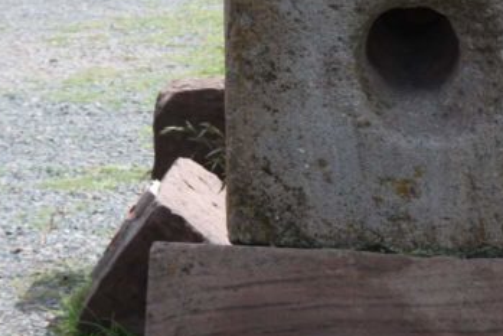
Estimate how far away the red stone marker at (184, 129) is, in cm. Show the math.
Edges: (221, 80), (221, 177)
Physical span parallel to the image plane ≈ 27.1 cm
Apparent span = 177 - 80 = 97 px
Focal length ≈ 1830 px
Distance from the camera = focal length * physical span / apparent span = 1830 * 27.1 / 97 = 511.3 cm
